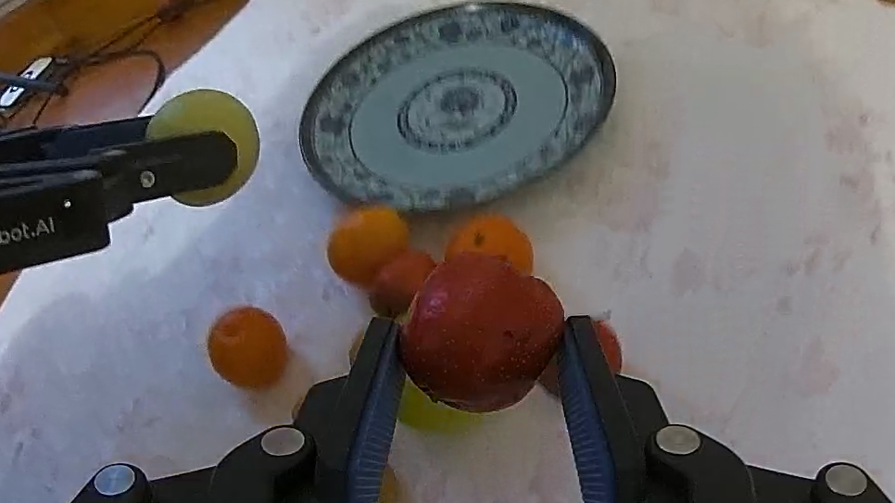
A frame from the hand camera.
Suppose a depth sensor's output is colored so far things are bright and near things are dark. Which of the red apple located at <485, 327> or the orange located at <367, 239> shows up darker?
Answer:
the red apple
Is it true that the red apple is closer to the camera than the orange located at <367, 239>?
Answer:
yes
